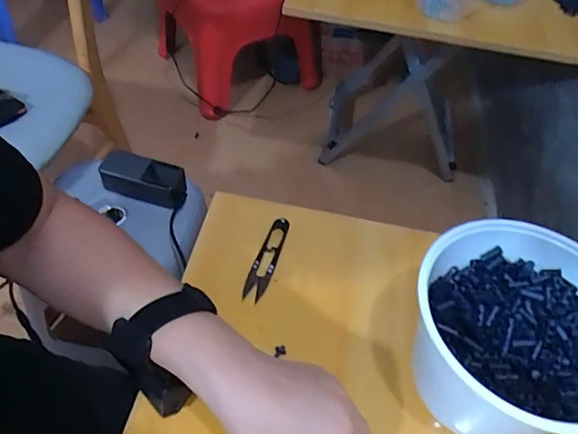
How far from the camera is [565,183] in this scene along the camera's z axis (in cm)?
105.3

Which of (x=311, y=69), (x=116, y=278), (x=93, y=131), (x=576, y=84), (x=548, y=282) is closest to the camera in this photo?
(x=116, y=278)

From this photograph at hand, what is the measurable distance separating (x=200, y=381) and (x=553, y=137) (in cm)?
100.3

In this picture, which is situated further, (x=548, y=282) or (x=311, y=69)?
(x=311, y=69)

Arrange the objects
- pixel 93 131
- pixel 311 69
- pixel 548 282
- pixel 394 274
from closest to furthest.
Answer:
pixel 548 282, pixel 394 274, pixel 93 131, pixel 311 69

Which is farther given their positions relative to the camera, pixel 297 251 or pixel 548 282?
pixel 297 251

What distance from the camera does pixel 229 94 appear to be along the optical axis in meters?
1.290

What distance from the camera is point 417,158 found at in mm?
1518

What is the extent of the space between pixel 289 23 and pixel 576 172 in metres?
0.790

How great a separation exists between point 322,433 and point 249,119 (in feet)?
3.588

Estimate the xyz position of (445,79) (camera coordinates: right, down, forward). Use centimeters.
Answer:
(37.8, -33.3, 117.9)

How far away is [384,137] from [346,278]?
1.117 m

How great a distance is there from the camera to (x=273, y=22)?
1.228m

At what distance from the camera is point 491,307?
0.404 m

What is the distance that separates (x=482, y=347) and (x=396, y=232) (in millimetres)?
161

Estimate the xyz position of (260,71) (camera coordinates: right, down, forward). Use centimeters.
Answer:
(-8.0, -40.2, 134.3)

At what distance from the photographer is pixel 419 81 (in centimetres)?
105.4

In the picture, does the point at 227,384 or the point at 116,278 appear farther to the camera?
the point at 116,278

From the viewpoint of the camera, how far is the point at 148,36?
1732 mm

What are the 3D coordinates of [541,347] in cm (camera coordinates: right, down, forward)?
(20.0, 10.3, 38.5)

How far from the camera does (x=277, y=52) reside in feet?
4.414

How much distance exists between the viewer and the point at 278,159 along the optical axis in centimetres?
128.5

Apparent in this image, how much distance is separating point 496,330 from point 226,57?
3.548ft
